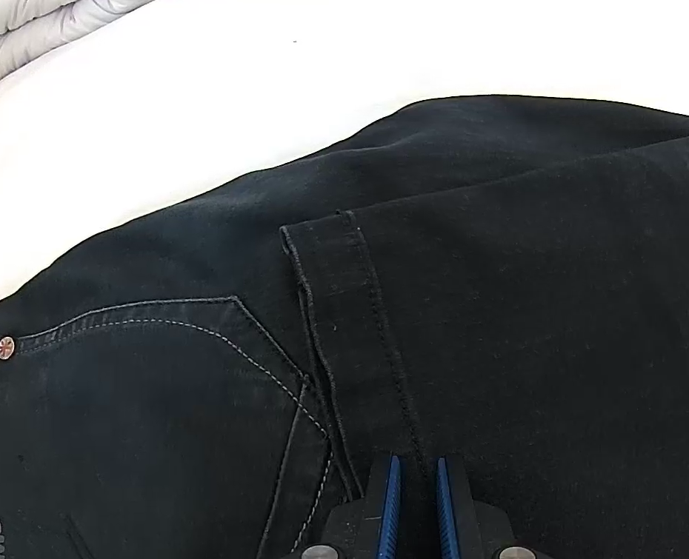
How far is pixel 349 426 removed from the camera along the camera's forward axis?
12.7 centimetres

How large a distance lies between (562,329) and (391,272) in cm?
5.8

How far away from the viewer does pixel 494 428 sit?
0.119 metres

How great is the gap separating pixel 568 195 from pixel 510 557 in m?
0.132

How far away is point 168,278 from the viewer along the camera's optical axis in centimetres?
17.6

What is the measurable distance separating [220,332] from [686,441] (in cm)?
16.3

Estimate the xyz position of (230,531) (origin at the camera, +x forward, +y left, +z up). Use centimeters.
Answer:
(12.3, 3.8, -7.5)

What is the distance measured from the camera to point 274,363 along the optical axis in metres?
0.151

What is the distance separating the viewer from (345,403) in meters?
0.131

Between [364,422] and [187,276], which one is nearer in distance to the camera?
[364,422]

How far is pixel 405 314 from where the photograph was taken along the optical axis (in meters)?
0.142

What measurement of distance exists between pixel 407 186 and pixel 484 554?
0.133 m

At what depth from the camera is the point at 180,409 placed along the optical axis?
146mm

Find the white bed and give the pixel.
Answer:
(504, 25)

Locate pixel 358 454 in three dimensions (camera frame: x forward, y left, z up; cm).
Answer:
(12.3, -0.3, -4.9)

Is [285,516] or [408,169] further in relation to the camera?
[408,169]

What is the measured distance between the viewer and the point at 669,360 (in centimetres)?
12.1

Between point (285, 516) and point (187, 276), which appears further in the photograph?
point (187, 276)
